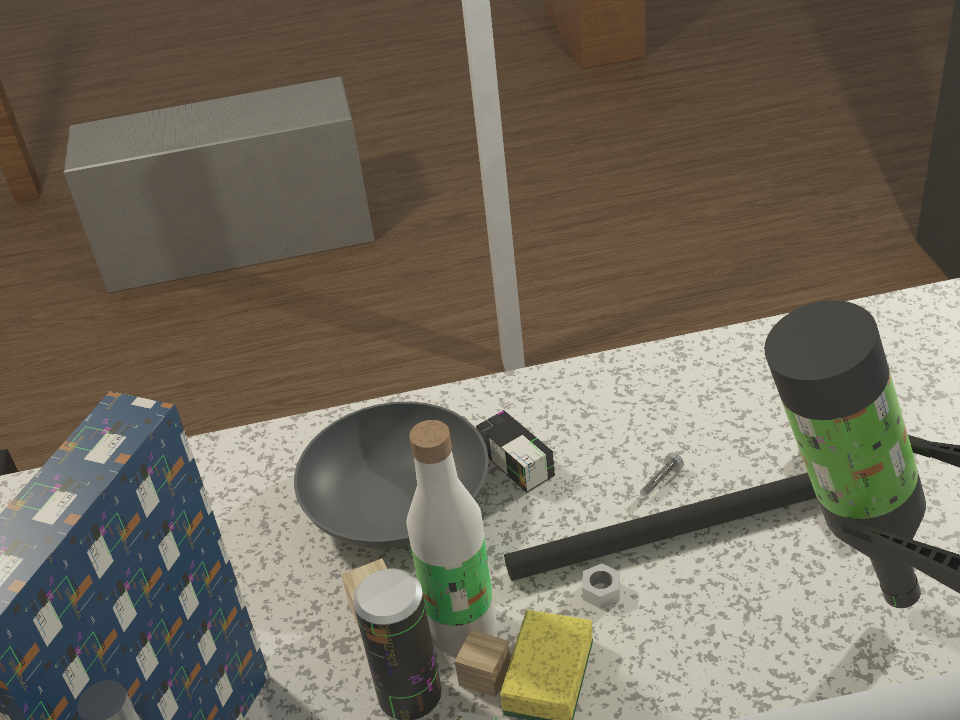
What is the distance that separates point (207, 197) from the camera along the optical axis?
298.6 centimetres

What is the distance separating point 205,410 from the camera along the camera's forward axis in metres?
2.710

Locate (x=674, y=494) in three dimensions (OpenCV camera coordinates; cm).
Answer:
(18.4, 12.7, 114.2)

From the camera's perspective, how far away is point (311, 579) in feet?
3.626

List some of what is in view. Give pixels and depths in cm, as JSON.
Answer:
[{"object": "cube", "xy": [483, 663], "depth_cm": 97.6}, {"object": "can", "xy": [398, 643], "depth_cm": 91.1}]

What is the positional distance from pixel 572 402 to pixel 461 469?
0.501 ft

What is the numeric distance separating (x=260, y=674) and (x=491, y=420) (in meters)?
0.336

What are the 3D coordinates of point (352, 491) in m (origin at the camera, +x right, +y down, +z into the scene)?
(-0.125, 0.129, 1.180)

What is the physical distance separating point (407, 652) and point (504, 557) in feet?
0.610

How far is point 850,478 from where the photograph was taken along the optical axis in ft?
2.809

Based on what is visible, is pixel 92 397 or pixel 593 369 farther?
pixel 92 397

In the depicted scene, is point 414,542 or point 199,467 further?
point 199,467

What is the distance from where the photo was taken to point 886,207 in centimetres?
305.8

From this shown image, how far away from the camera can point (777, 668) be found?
3.229ft

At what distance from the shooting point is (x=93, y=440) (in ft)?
2.651

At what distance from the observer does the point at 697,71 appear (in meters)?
3.712

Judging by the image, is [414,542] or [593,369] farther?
[593,369]

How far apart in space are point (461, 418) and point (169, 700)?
1.352ft
